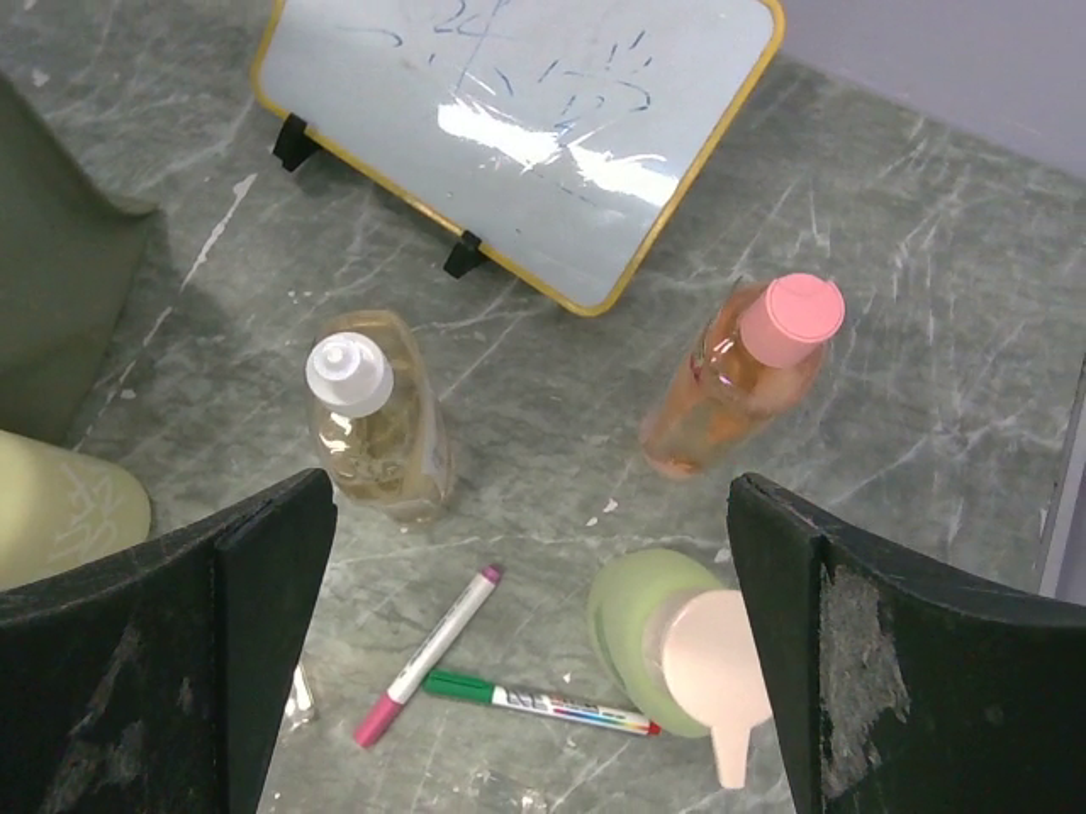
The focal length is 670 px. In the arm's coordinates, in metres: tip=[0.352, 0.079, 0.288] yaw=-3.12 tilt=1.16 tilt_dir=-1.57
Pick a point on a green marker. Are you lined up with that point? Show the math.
Green marker: pixel (450, 685)
Spot straight below the gripper: (530, 549)
Error right in the image ≈ -0.046 m
Error up in the image ≈ -0.079 m
Image right, in the arm's axes = (cos(yaw), sin(yaw)) = (cos(-3.12), sin(-3.12)) = (-1.000, -0.022)
Image up, in the arm's axes = (-sin(yaw), cos(yaw)) = (0.022, -1.000)
Move = error right * image right + error up * image up = -0.046 * (-1.000, -0.022) + (-0.079) * (0.022, -1.000) = (0.044, 0.080) m
New position = tip + move = (0.352, 0.079) + (0.044, 0.080) = (0.396, 0.159) m
Distance to move = sqrt(0.044^2 + 0.080^2) = 0.091 m
Lined up (within 0.02 m)? 0.091 >= 0.02, so no
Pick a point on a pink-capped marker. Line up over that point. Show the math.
Pink-capped marker: pixel (453, 619)
Spot straight below the gripper: (530, 549)
Error right in the image ≈ -0.045 m
Error up in the image ≈ -0.042 m
Image right, in the arm's axes = (cos(yaw), sin(yaw)) = (cos(-3.12), sin(-3.12)) = (-1.000, -0.022)
Image up, in the arm's axes = (-sin(yaw), cos(yaw)) = (0.022, -1.000)
Move = error right * image right + error up * image up = -0.045 * (-1.000, -0.022) + (-0.042) * (0.022, -1.000) = (0.044, 0.043) m
New position = tip + move = (0.352, 0.079) + (0.044, 0.043) = (0.396, 0.122) m
Distance to move = sqrt(0.044^2 + 0.043^2) = 0.062 m
Already lined up (within 0.02 m)? 0.062 >= 0.02, so no
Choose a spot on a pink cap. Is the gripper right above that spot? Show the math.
Pink cap: pixel (798, 314)
Spot straight below the gripper: (530, 549)
Error right in the image ≈ 0.098 m
Error up in the image ≈ 0.075 m
Image right, in the arm's axes = (cos(yaw), sin(yaw)) = (cos(-3.12), sin(-3.12)) = (-1.000, -0.022)
Image up, in the arm's axes = (-sin(yaw), cos(yaw)) = (0.022, -1.000)
Move = error right * image right + error up * image up = 0.098 * (-1.000, -0.022) + 0.075 * (0.022, -1.000) = (-0.096, -0.077) m
New position = tip + move = (0.352, 0.079) + (-0.096, -0.077) = (0.256, 0.002) m
Distance to move = sqrt((-0.096)^2 + (-0.077)^2) = 0.123 m
Lined up (within 0.02 m)? 0.123 >= 0.02, so no
